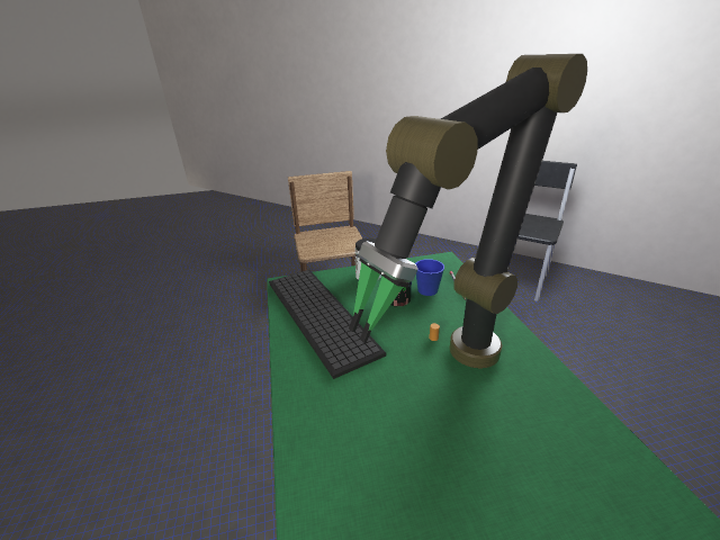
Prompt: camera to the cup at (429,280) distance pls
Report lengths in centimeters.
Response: The cup at (429,280) appears at a camera distance of 98.7 centimetres.

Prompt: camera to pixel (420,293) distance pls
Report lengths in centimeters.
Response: Pixel (420,293) appears at a camera distance of 103.2 centimetres.

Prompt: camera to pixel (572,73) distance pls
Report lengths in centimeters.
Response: Pixel (572,73) appears at a camera distance of 55.3 centimetres.

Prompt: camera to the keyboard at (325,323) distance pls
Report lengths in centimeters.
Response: The keyboard at (325,323) appears at a camera distance of 90.6 centimetres.

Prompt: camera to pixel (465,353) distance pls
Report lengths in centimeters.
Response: Pixel (465,353) appears at a camera distance of 77.5 centimetres.

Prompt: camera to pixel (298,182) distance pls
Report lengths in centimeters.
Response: Pixel (298,182) appears at a camera distance of 239.2 centimetres.

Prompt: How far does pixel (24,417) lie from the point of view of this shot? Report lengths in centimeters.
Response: The estimated depth of pixel (24,417) from the camera is 184.5 centimetres.

